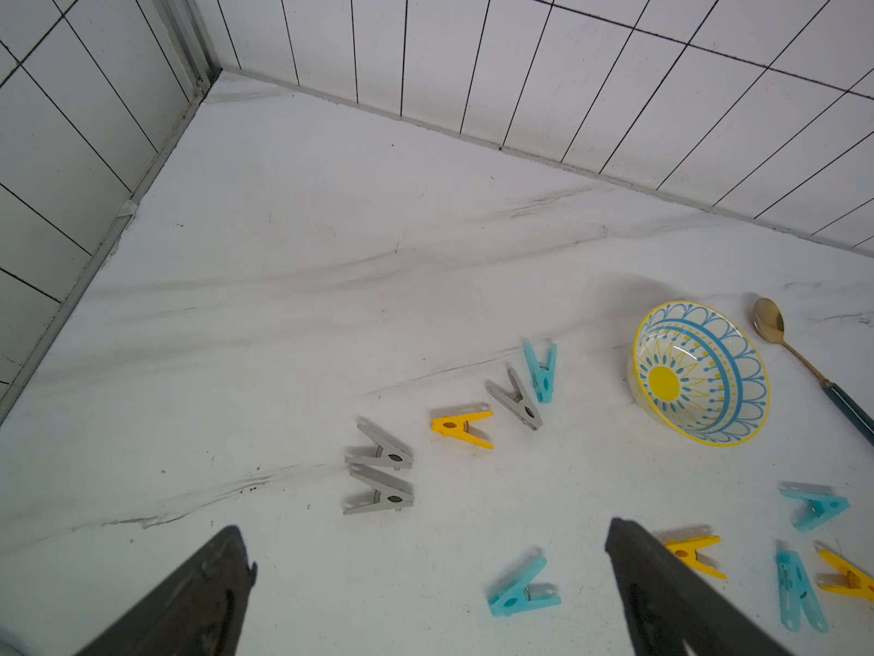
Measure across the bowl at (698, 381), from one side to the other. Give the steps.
Real span ≈ 10.6 cm
Edges: (672, 427), (731, 321)
Span in pixels = √((731 − 672)² + (427 − 321)²) = 121 px
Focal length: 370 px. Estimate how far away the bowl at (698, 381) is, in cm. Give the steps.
Distance = focal length × real span ÷ span in pixels = 370 × 10.6 ÷ 121 = 32.4 cm
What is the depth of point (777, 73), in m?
0.349
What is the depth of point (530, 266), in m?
0.398
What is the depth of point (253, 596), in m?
0.270
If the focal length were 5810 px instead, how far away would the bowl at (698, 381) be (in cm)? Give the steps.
Distance = focal length × real span ÷ span in pixels = 5810 × 10.6 ÷ 121 = 509.0 cm
